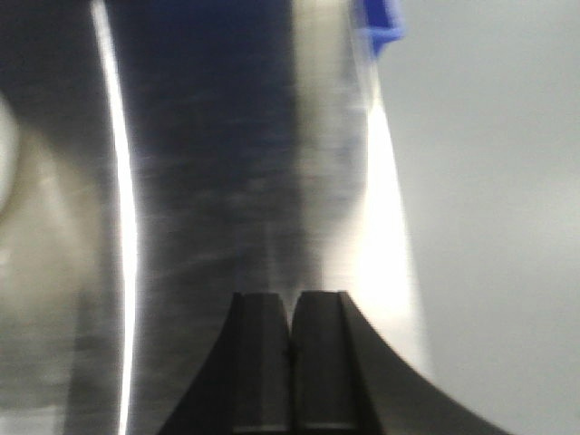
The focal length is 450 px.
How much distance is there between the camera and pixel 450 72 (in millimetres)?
1290

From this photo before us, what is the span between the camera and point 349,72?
33.2 centimetres

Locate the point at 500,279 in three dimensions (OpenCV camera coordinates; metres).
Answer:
(0.474, 0.174, 1.015)

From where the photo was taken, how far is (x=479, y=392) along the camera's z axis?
101.0cm

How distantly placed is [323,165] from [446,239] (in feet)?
2.829

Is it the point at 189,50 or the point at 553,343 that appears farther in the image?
the point at 553,343

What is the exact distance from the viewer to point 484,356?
3.386 feet

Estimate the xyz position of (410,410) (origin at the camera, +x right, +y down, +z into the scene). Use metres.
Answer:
(0.018, 0.031, 0.068)

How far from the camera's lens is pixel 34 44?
34.2cm

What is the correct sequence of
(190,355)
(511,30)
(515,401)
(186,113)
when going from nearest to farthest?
(190,355)
(186,113)
(515,401)
(511,30)

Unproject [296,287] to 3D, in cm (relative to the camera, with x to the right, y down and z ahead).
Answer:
(0.4, 4.9, 25.7)

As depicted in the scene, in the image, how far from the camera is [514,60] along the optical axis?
1.343 meters

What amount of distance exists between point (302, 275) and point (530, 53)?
139.8 centimetres

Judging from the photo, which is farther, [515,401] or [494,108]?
[494,108]

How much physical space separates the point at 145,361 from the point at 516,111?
4.258ft

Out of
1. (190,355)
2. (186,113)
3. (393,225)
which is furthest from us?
(186,113)

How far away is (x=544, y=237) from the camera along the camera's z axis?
114.5cm

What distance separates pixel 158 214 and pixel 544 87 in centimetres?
135.6

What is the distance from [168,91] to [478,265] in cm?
90.5

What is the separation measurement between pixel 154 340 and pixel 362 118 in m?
0.194

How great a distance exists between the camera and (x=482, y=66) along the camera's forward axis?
1.327 meters

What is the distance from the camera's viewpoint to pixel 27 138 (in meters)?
0.304
